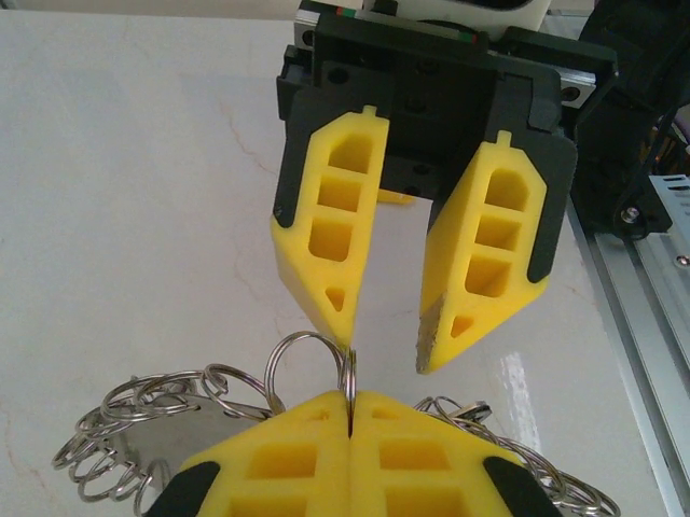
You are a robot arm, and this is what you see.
<question>How far does the point at (514,371) lie from the point of view of this shot, in cm?</question>
<answer>27.5 cm</answer>
<question>camera to the point at (583,228) distance pls
Give it in cm.</question>
<answer>35.0 cm</answer>
<question>Report the depth value at the point at (189,324). Give it in cm.</question>
<answer>29.2 cm</answer>
<question>What's the camera depth reading for the point at (96,313), in cm?</question>
<answer>29.5 cm</answer>
<question>How do the point at (672,394) and the point at (82,502) compare, which is closer to the camera?</question>
<answer>the point at (82,502)</answer>
<question>Depth reading at the point at (561,455), in cm?</question>
<answer>24.5 cm</answer>
